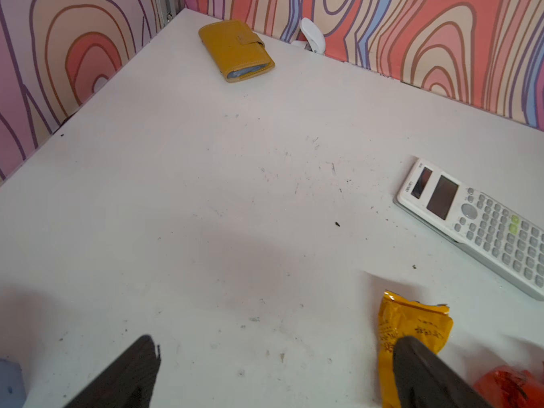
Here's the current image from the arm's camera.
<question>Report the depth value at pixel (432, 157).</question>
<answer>35.9cm, roughly.</answer>
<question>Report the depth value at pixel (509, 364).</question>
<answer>24.4cm, roughly.</answer>
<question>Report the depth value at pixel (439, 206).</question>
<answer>30.2cm, roughly.</answer>
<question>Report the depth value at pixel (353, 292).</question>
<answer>25.8cm, roughly.</answer>
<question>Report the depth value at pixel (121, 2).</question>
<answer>38.1cm, roughly.</answer>
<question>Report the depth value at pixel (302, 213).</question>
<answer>29.2cm, roughly.</answer>
